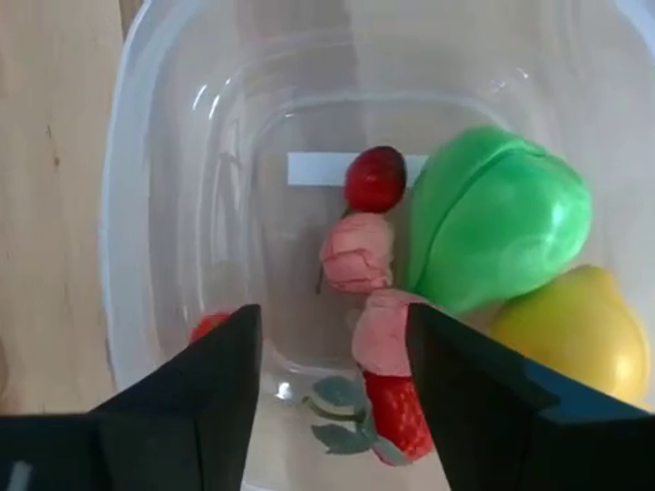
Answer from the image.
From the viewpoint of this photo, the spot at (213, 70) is 0.159 m away.
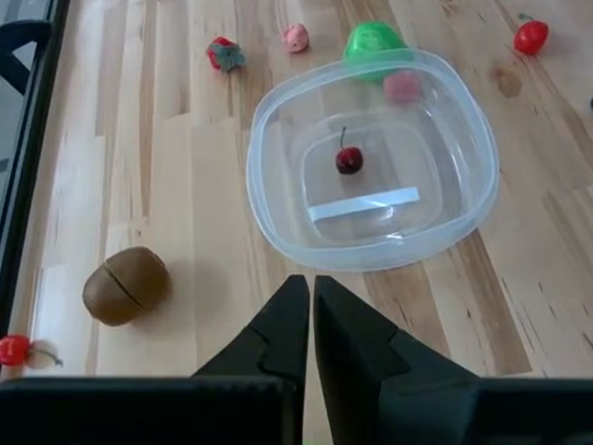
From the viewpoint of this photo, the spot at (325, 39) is 0.430 m away.
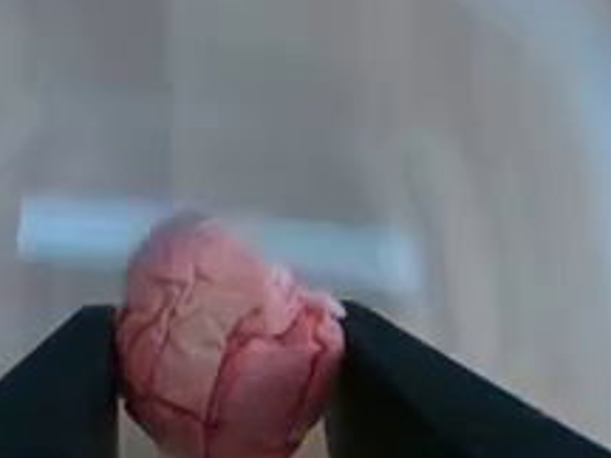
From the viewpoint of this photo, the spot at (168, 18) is 0.212 m away.
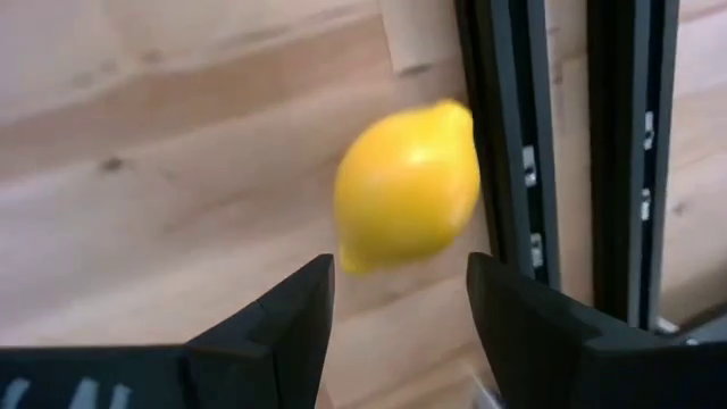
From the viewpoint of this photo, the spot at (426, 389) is 0.181 m away.
